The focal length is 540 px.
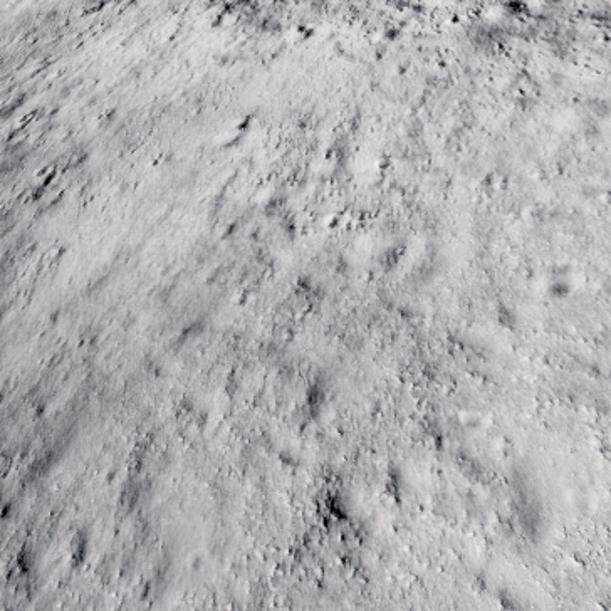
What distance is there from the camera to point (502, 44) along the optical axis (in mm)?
18799

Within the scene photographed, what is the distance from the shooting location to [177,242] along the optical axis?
1607 cm

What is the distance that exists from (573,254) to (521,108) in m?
6.34

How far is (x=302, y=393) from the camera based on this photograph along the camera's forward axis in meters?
11.1

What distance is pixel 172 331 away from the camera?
529 inches

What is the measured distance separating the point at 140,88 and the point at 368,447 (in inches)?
896

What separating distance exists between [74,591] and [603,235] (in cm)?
1229

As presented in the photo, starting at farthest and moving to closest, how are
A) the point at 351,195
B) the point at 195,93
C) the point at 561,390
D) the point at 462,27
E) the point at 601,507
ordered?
the point at 195,93 > the point at 462,27 > the point at 351,195 > the point at 561,390 > the point at 601,507

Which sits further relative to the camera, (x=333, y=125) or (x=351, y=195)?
(x=333, y=125)

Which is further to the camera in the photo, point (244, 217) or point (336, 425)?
point (244, 217)

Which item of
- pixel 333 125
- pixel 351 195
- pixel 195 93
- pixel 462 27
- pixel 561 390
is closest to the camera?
pixel 561 390

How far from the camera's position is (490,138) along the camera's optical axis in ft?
50.5

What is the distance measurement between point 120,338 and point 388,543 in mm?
8417

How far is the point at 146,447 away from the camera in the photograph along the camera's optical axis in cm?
1104

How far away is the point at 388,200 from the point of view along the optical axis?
14.9m

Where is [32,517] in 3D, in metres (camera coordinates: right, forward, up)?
(-5.39, 10.29, -4.15)

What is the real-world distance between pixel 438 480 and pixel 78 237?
45.6 ft

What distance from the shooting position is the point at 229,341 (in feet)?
41.8

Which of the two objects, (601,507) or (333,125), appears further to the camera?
(333,125)

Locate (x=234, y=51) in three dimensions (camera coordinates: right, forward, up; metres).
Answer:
(-3.64, 26.10, 12.70)

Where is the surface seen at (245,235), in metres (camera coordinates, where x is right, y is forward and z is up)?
(-1.80, 15.54, 2.06)

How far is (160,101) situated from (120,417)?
56.3 ft

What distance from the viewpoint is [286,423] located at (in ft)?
35.1
